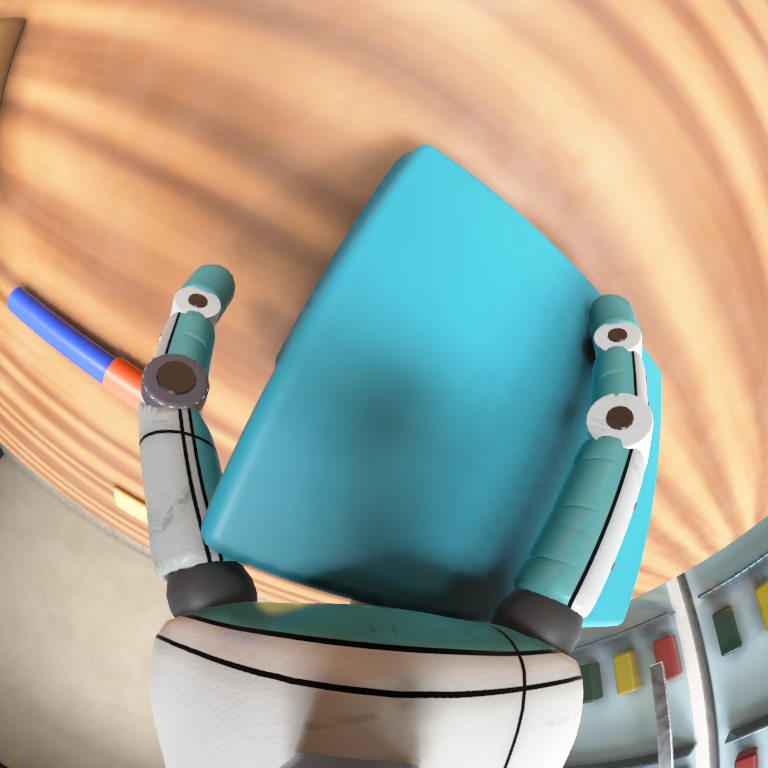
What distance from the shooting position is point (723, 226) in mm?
91

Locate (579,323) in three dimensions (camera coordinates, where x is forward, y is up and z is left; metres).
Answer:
(0.088, 0.018, -0.057)

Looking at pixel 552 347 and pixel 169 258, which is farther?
pixel 169 258

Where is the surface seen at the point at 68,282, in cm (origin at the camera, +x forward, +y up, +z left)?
(13.4, 6.0, 18.5)

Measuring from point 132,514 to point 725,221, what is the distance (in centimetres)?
53.6

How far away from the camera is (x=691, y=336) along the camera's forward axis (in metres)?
0.13

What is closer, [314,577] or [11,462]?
[314,577]

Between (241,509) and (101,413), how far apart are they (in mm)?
253

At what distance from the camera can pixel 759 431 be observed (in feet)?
0.54

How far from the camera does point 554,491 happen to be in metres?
0.07

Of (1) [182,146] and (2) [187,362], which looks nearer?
(2) [187,362]

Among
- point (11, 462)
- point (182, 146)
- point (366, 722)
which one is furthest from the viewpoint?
point (11, 462)

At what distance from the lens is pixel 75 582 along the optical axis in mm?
2061

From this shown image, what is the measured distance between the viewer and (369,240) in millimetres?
62

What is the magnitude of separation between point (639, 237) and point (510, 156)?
6.5 cm

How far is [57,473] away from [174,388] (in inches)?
18.62

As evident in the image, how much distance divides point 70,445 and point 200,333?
0.33 meters

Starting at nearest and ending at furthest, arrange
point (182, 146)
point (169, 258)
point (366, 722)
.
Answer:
point (366, 722)
point (182, 146)
point (169, 258)

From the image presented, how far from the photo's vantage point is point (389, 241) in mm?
64

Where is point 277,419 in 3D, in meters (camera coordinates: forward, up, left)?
(0.049, -0.005, 0.016)

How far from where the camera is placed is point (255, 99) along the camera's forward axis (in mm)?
87

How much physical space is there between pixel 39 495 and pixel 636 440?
467.2cm

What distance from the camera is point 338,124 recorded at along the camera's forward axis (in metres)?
0.09
